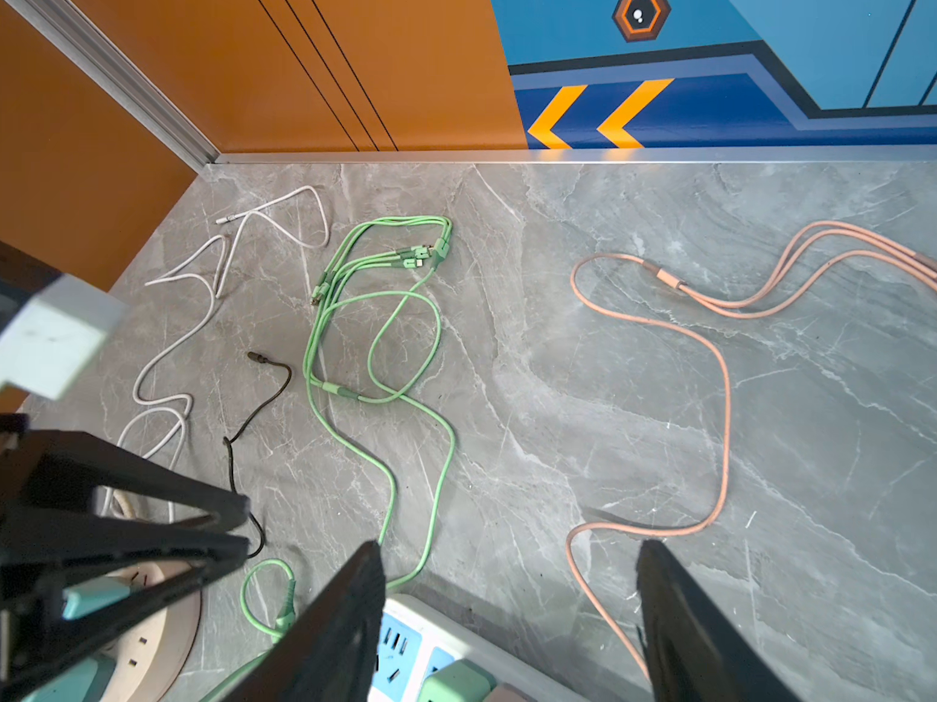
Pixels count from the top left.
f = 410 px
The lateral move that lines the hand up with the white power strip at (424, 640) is 5.5 cm to the left.
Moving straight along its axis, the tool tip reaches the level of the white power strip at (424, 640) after 8.2 cm.
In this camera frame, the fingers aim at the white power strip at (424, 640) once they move down.
